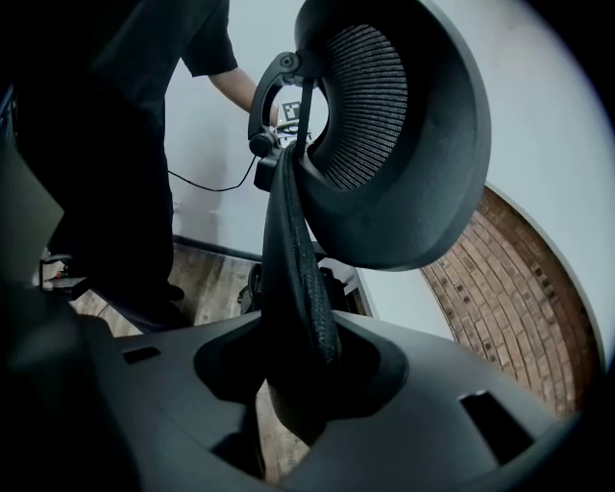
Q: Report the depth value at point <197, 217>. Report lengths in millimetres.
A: 838 mm
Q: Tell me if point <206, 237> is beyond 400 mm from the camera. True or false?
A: true
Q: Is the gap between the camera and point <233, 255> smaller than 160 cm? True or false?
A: true
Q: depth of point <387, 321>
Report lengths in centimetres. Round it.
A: 42 cm
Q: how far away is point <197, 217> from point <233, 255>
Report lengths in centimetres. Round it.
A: 41 cm
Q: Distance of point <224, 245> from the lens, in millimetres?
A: 1038 mm
